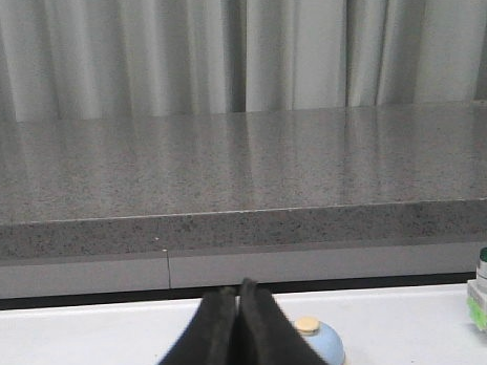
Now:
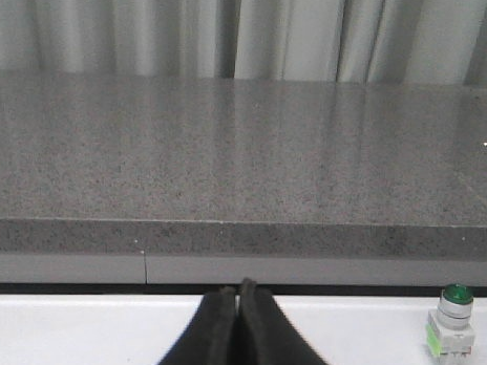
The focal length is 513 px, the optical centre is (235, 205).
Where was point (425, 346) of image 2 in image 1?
[470, 324]
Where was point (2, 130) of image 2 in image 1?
[23, 162]
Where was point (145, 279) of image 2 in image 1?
[170, 284]
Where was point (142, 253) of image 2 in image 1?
[164, 252]
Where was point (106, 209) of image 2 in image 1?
[126, 210]
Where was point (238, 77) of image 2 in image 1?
[250, 110]
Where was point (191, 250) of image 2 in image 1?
[214, 244]
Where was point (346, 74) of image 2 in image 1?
[355, 101]
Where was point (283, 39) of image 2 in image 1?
[290, 70]
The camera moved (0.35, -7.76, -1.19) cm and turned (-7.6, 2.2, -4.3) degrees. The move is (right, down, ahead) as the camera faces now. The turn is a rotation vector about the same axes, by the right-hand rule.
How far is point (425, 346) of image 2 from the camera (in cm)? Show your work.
Match in image 1: (470, 324)
Lens distortion: small
With the camera's turn undone = (470, 324) rotated by (7.6, -2.2, 4.3) degrees = (435, 269)
Parallax in y = 269 - 346 = -77 px
Pixels from centre = 269 - 205 = 64 px
Depth = (focal length * move down - pixels from centre * move ahead) / parallax = (513 * (-7.76) - 64 * (-1.19)) / (-77) = (-3980.88 - (-76.16)) / (-77) = -3904.72 / (-77) = 50.7 cm
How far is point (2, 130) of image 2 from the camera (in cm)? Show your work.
Match in image 1: (23, 162)
Lens distortion: small
With the camera's turn undone = (23, 162) rotated by (7.6, -2.2, 4.3) degrees = (1, 74)
Parallax in y = 74 - 130 = -56 px
Pixels from centre = 74 - 205 = -131 px
Depth = (focal length * move down - pixels from centre * move ahead) / parallax = (513 * (-7.76) - (-131) * (-1.19)) / (-56) = (-3980.88 - 155.89) / (-56) = -4136.77 / (-56) = 73.9 cm
